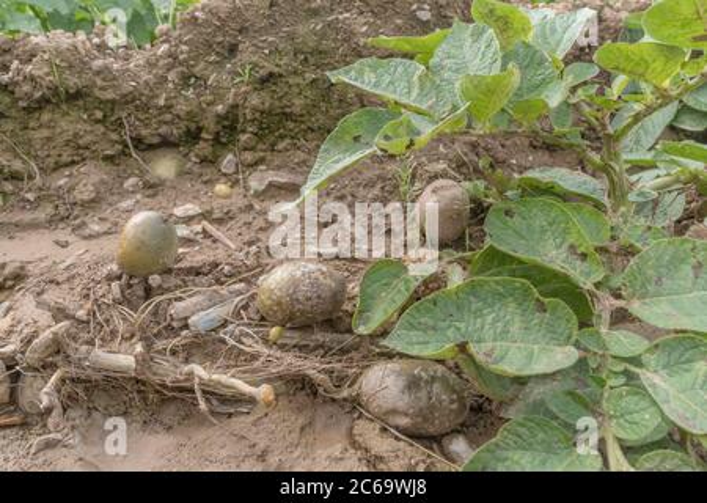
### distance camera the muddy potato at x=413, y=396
about 826 mm

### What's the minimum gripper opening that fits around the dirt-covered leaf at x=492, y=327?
about 54 mm

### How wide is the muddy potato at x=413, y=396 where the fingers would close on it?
about 48 mm

